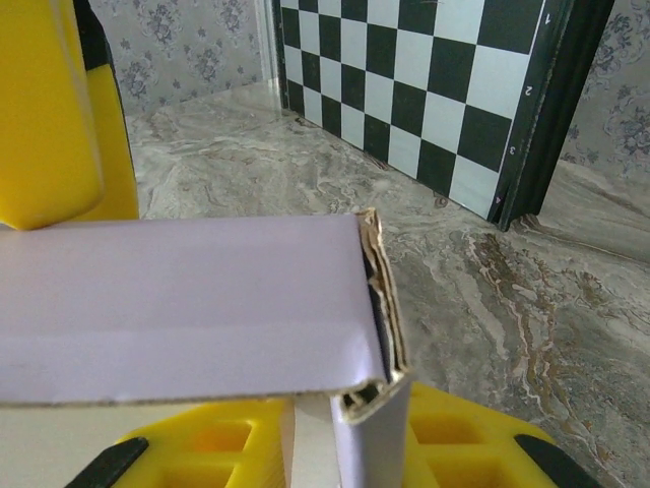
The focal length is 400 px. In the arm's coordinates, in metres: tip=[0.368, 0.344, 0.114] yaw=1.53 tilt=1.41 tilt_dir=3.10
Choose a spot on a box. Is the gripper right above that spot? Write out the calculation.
Box: pixel (201, 309)
Going straight down, the gripper lands at: (330, 394)
Error right in the picture ≈ -0.016 m
Error up in the picture ≈ -0.020 m (as if seen from straight overhead; perspective puts the point's pixel above the landing spot)
Picture right, in the arm's axes = (cos(yaw), sin(yaw)) = (cos(1.53), sin(1.53)) = (0.041, 0.999)
Picture up, in the arm's axes = (-sin(yaw), cos(yaw)) = (-0.999, 0.041)
Move = error right × picture right + error up × picture up = -0.016 × (0.041, 0.999) + (-0.020) × (-0.999, 0.041) = (0.019, -0.017) m
New position = tip + move = (0.368, 0.344) + (0.019, -0.017) = (0.387, 0.327) m
Length of the move = √(0.019² + (-0.017)²) = 0.025 m
Lined up (within 0.02 m)? 0.025 ≥ 0.02, so no
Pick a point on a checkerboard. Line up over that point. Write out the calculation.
Checkerboard: pixel (416, 81)
Going straight down, the gripper lands at: (330, 394)
Error right in the picture ≈ 0.075 m
Error up in the picture ≈ 0.281 m
Picture right, in the arm's axes = (cos(yaw), sin(yaw)) = (cos(1.53), sin(1.53)) = (0.041, 0.999)
Picture up, in the arm's axes = (-sin(yaw), cos(yaw)) = (-0.999, 0.041)
Move = error right × picture right + error up × picture up = 0.075 × (0.041, 0.999) + 0.281 × (-0.999, 0.041) = (-0.278, 0.086) m
New position = tip + move = (0.368, 0.344) + (-0.278, 0.086) = (0.090, 0.430) m
Length of the move = √((-0.278)² + 0.086²) = 0.291 m
Lined up to begin with (within 0.02 m)? 0.291 ≥ 0.02, so no
